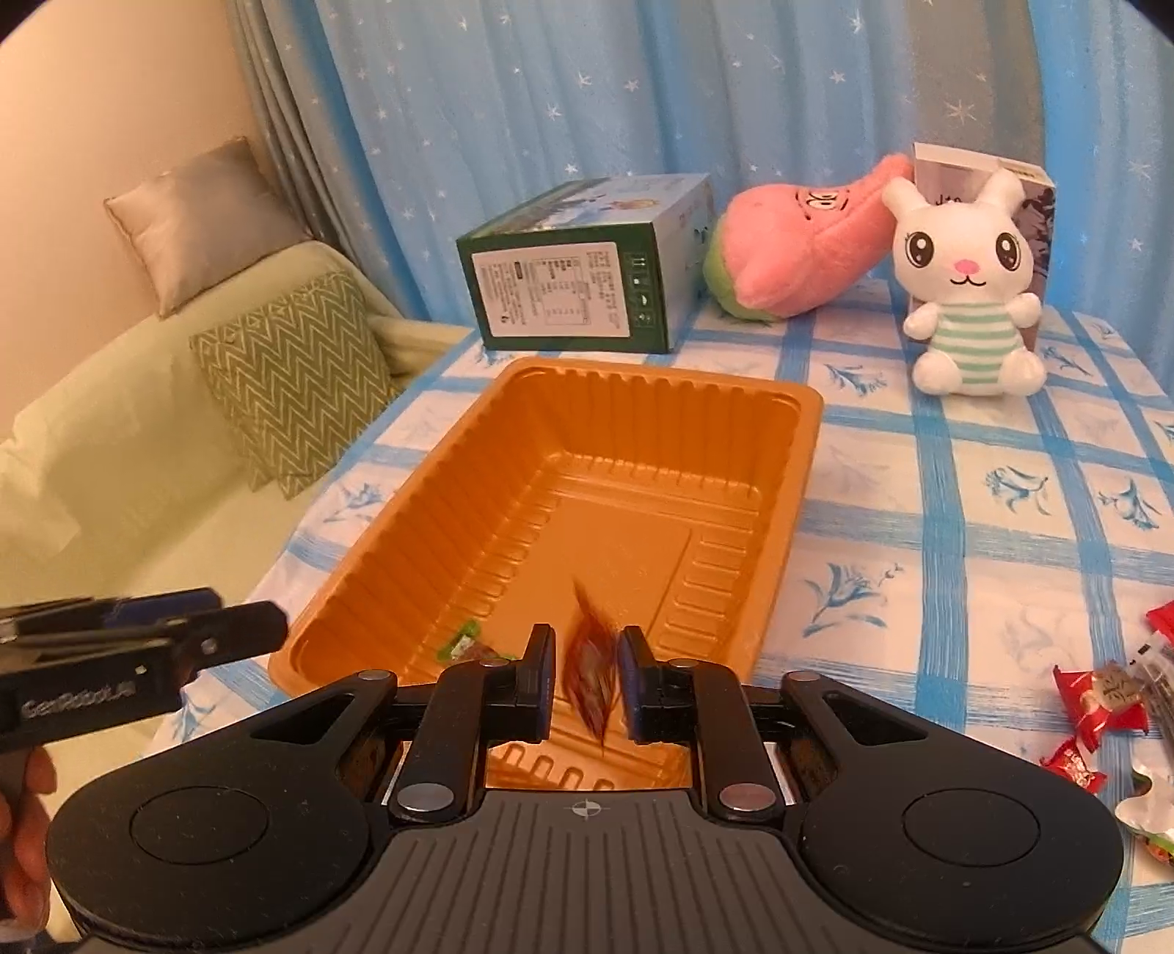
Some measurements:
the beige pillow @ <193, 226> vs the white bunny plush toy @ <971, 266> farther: The beige pillow
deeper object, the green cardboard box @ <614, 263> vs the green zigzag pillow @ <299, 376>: The green zigzag pillow
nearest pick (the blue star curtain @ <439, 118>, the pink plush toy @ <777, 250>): The pink plush toy
